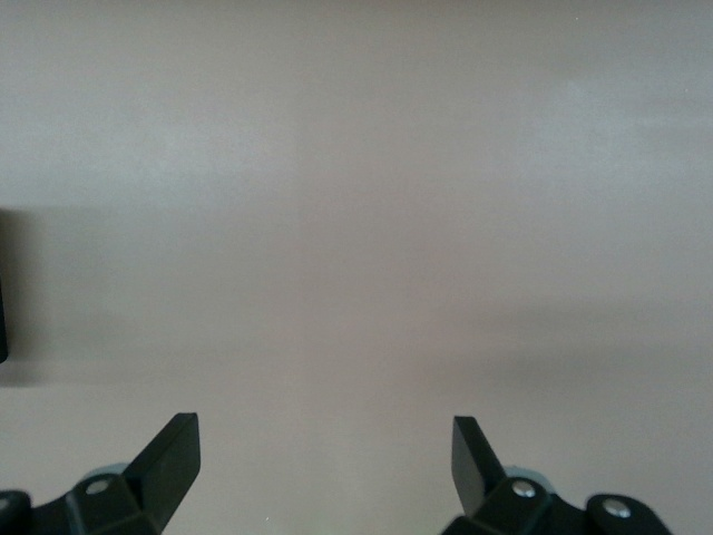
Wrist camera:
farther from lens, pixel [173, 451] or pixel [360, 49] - Pixel [360, 49].
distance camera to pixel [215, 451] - 631 mm.
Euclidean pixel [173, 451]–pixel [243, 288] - 481 mm.
